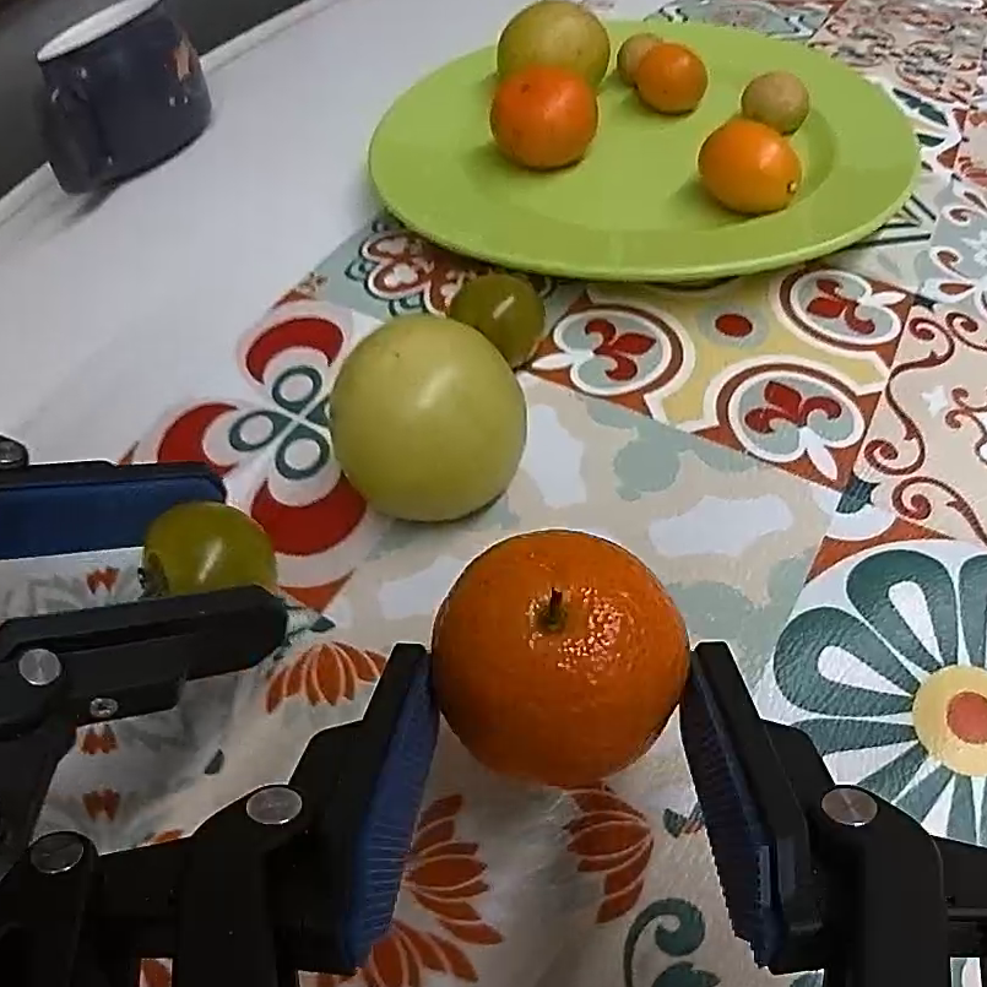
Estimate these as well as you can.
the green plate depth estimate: 25.5cm
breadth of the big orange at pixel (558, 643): 3.7cm
